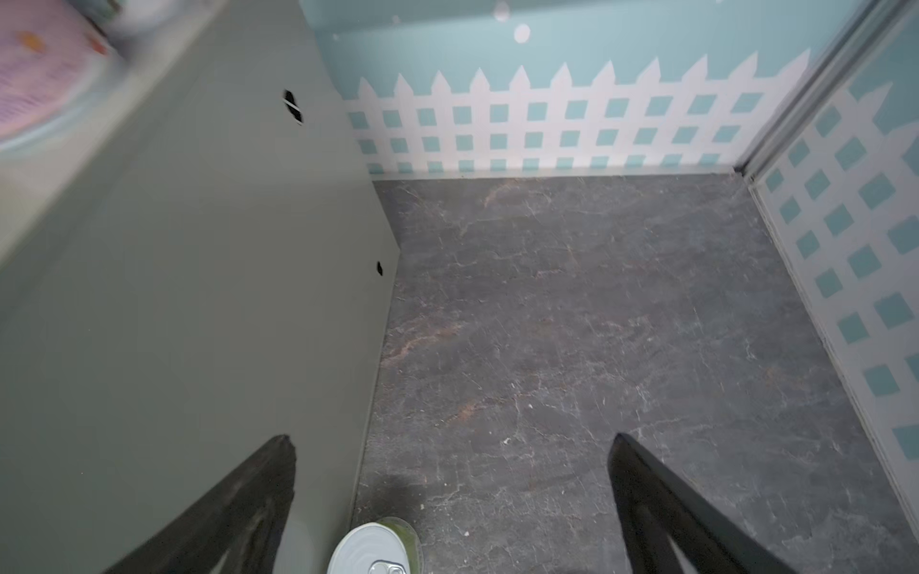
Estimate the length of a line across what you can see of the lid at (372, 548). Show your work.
Real size ≈ 6.3 cm
Edges: (336, 548), (405, 548)
Size in pixels = 405 − 336 = 69 px
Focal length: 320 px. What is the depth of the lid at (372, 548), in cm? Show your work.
Distance from the camera = focal length × real size ÷ size in pixels = 320 × 6.3 ÷ 69 = 29.2 cm
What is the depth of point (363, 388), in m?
0.38
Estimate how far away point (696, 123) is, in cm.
50.5
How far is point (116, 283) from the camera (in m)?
0.13
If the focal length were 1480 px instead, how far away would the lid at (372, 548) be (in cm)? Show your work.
Distance from the camera = focal length × real size ÷ size in pixels = 1480 × 6.3 ÷ 69 = 135.1 cm
